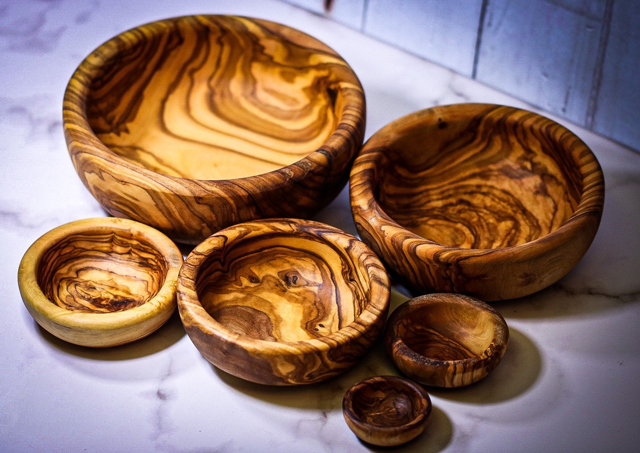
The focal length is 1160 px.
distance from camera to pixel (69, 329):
56.9 cm
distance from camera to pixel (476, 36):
75.7 cm
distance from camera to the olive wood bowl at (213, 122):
72.4 cm
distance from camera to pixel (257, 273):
61.9 cm
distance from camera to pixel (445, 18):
76.6 cm
